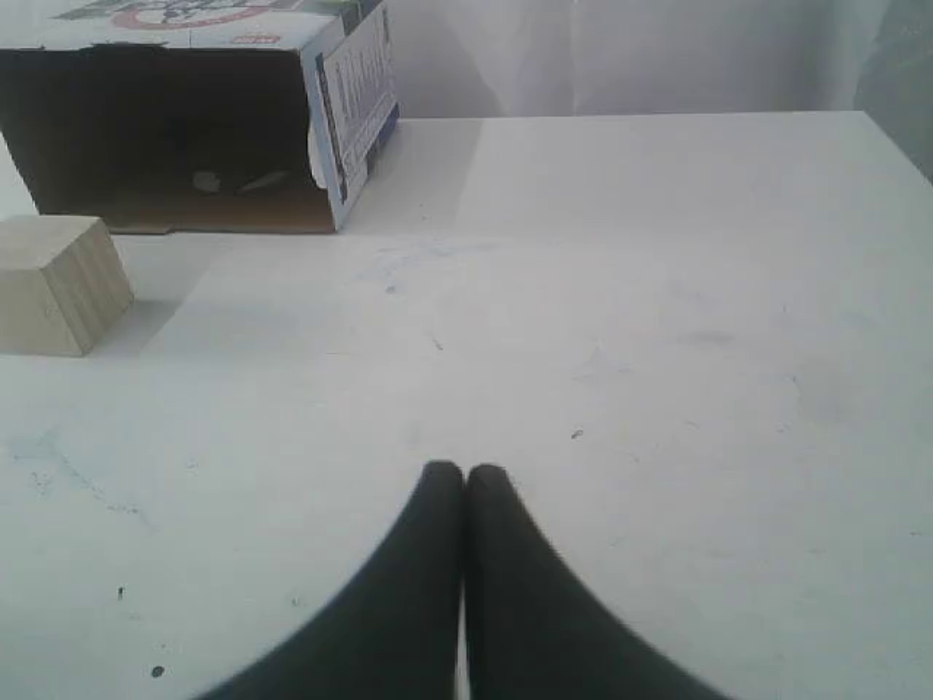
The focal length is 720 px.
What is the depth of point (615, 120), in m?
0.676
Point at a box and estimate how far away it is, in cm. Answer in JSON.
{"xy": [190, 131], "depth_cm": 69.2}
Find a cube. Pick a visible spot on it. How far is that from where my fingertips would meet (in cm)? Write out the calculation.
Where the fingertips would meet: pixel (461, 510), depth ≈ 12.0 cm
Cube: pixel (56, 283), depth ≈ 40.2 cm
Forward = object depth − fingertip depth = 40.2 − 12.0 = 28.2 cm
Right of the fingertips ≈ -22.6 cm
Down from the fingertips ≈ -5.2 cm
Total distance = √(forward² + right² + down²) = √(28.2² + (-22.6)² + (-5.2)²) = 36.5 cm
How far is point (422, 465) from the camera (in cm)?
33.9
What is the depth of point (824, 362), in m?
0.380
